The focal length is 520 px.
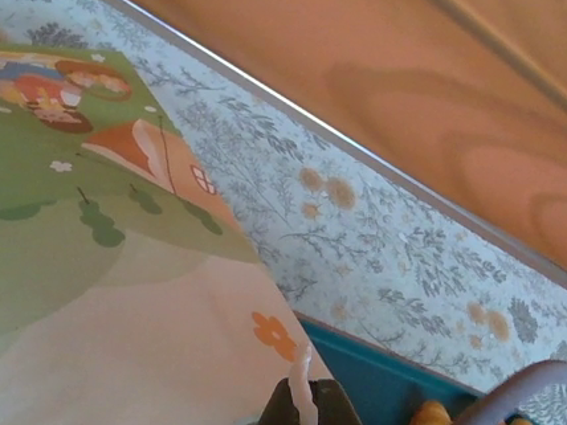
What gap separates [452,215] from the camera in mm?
675

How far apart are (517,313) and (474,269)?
85mm

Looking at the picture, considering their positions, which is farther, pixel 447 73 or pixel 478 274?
pixel 478 274

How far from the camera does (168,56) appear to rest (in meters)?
0.511

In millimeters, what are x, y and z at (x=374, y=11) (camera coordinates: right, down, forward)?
(90, -199, 511)

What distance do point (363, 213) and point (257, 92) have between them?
177 mm

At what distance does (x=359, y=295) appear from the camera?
1.687ft

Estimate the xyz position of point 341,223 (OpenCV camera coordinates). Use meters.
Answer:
(0.061, 0.011, 0.546)

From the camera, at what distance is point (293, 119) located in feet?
1.897

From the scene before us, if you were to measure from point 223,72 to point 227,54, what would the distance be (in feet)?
0.105

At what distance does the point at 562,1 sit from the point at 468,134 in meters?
0.179

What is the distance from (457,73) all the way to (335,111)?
0.471 feet

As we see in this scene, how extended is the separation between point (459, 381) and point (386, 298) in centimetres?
11.9

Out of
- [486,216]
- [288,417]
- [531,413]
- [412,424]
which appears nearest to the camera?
[288,417]

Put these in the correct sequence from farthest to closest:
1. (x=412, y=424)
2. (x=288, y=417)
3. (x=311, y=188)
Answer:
(x=311, y=188) → (x=412, y=424) → (x=288, y=417)

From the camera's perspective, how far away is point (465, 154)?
0.641m

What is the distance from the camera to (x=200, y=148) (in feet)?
1.591

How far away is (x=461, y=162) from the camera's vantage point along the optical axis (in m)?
0.651

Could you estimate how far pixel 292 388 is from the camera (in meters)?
0.084

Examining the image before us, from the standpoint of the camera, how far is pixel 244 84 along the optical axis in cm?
56.1

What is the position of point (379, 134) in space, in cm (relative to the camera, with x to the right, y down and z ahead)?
(11.8, -9.6, 63.4)

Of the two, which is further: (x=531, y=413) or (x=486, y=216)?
(x=486, y=216)

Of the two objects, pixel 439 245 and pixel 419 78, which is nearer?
pixel 419 78
